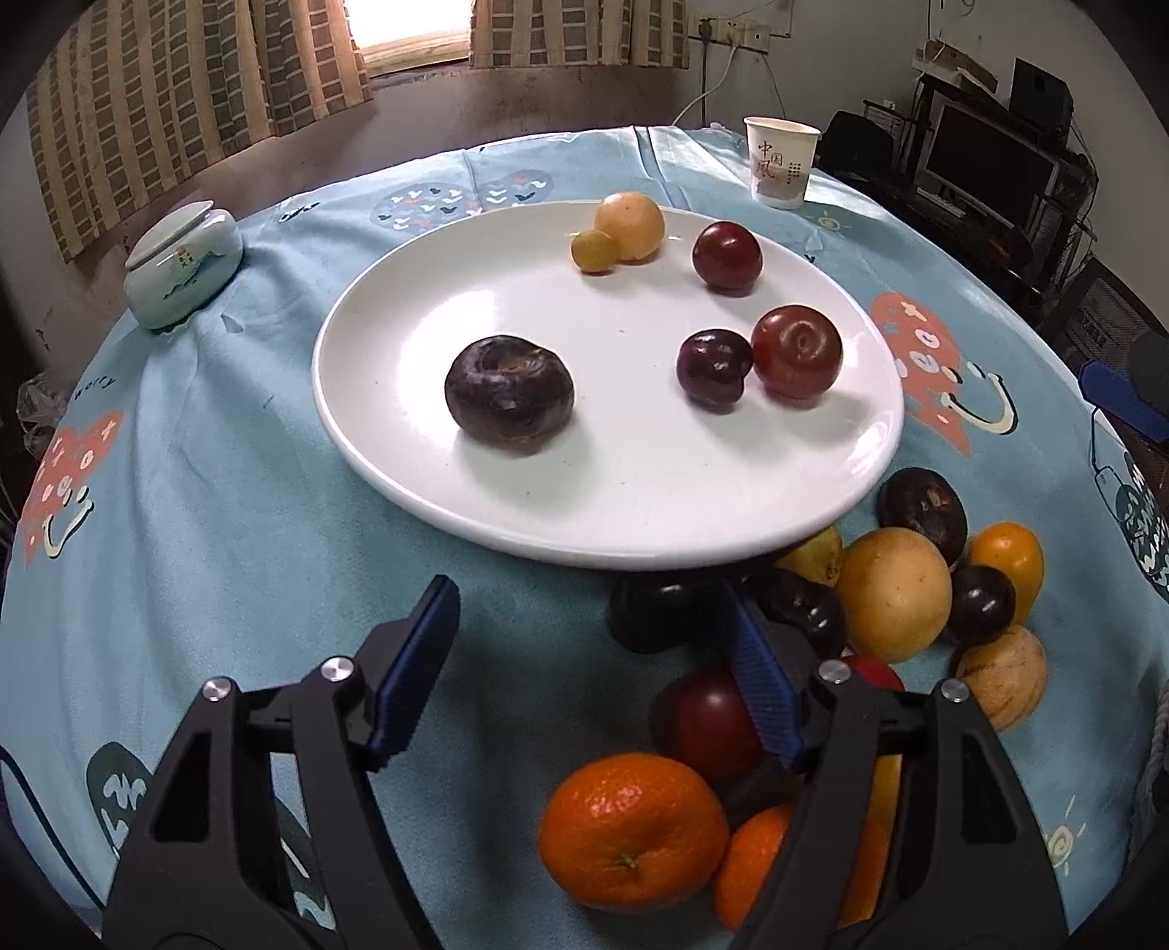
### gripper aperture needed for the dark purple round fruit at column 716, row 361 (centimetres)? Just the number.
3

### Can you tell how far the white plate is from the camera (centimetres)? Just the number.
16

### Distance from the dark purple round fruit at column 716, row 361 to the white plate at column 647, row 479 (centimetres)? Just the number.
5

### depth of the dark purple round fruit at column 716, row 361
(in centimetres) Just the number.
16

